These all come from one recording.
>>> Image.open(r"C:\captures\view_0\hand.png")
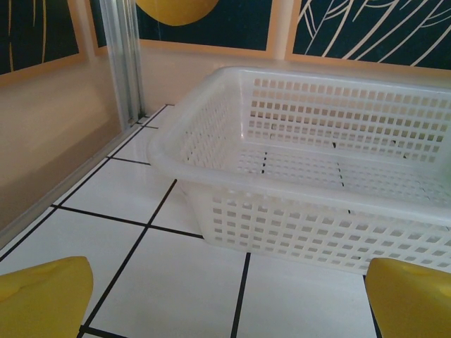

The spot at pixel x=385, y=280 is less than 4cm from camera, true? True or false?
False

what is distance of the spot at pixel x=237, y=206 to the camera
19.7cm

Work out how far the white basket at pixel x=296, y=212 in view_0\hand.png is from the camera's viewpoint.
18.9cm

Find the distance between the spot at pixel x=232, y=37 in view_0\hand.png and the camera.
44.1cm

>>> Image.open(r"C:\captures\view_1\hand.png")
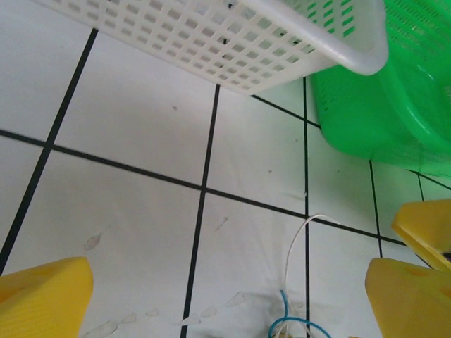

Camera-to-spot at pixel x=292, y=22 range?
13.0cm

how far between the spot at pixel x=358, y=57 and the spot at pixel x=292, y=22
4.7cm

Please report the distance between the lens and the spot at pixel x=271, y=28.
14.9cm

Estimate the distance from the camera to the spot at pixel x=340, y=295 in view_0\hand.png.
21.7cm

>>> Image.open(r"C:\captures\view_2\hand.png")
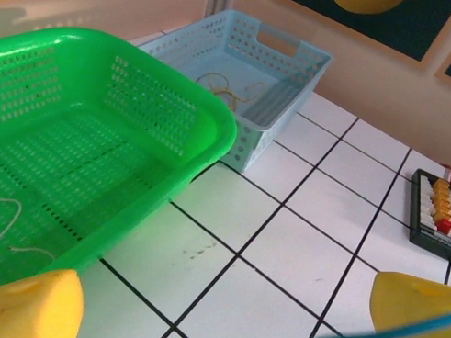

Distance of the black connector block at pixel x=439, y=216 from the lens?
46.9cm

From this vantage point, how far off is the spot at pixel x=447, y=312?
7.1cm

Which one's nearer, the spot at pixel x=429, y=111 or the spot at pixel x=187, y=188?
The spot at pixel x=187, y=188

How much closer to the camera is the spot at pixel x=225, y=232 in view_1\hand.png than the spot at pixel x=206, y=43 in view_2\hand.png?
42.1cm

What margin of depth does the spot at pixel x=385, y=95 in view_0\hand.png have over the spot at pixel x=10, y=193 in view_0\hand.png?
5.7cm

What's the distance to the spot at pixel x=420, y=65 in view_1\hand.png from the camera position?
44.6cm

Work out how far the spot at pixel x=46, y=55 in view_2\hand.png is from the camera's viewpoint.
41.4cm

